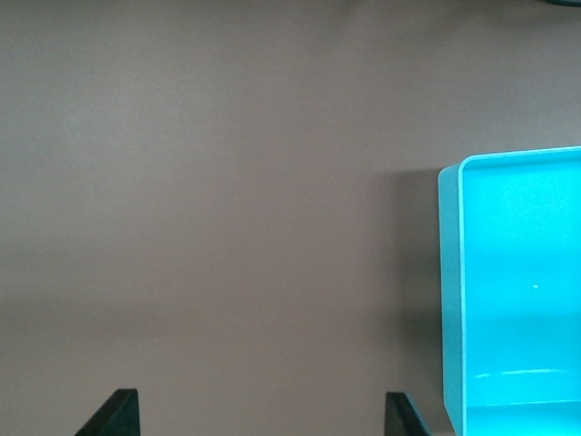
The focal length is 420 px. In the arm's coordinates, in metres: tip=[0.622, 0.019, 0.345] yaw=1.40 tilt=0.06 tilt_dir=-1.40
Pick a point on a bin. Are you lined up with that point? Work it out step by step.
Bin: pixel (454, 312)
Going straight down, the gripper lands at: (298, 258)
Offset right in the image ≈ 0.168 m
Offset up in the image ≈ -0.049 m
Image right, in the arm's axes = (cos(yaw), sin(yaw)) = (cos(1.40), sin(1.40)) = (0.170, 0.985)
Image up, in the arm's axes = (-sin(yaw), cos(yaw)) = (-0.985, 0.170)
Move = offset right · image right + offset up · image up = 0.168 · (0.170, 0.985) + (-0.049) · (-0.985, 0.170) = (0.077, 0.157) m
New position = tip + move = (0.622, 0.019) + (0.077, 0.157) = (0.699, 0.176) m
Distance to move = √(0.077² + 0.157²) = 0.175 m
Lined up (within 0.02 m)? 0.175 ≥ 0.02, so no
